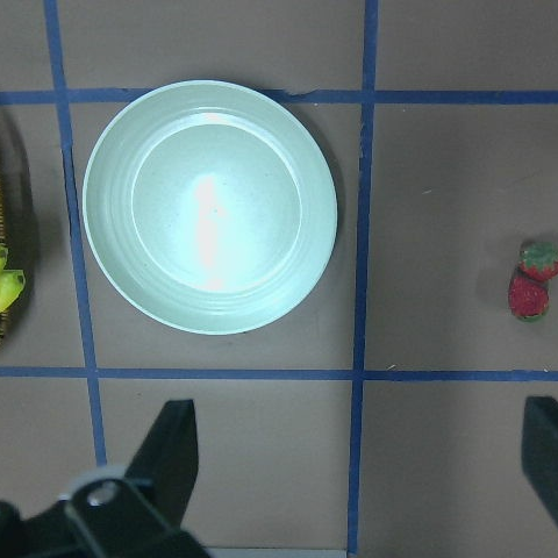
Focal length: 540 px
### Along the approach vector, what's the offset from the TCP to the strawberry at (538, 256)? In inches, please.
Around 11.1 inches to go.

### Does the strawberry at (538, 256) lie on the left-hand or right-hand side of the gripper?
I'd say right.

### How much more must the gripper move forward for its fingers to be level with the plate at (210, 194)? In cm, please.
Around 29.2 centimetres forward.

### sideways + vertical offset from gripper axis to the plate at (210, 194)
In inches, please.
Go 4.2 inches left and 1.8 inches up.

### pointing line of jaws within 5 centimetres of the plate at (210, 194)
no

